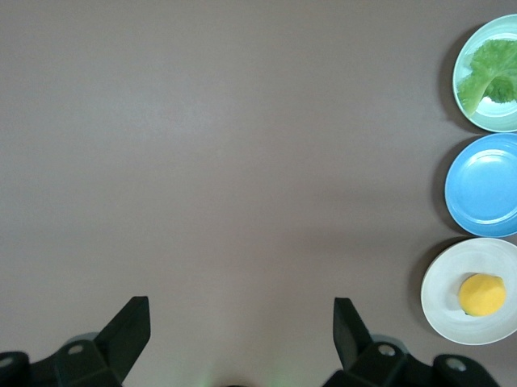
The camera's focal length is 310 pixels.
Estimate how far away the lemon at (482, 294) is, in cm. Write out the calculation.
Actual size ≈ 7.9 cm
Opposite edges: (482, 274), (482, 316)
Size in pixels = 316 − 274 = 42 px
Depth = focal length × actual size ÷ size in pixels = 310 × 7.9 ÷ 42 = 58.3 cm
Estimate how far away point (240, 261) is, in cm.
64.1
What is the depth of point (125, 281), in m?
0.65
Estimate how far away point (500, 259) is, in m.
0.62
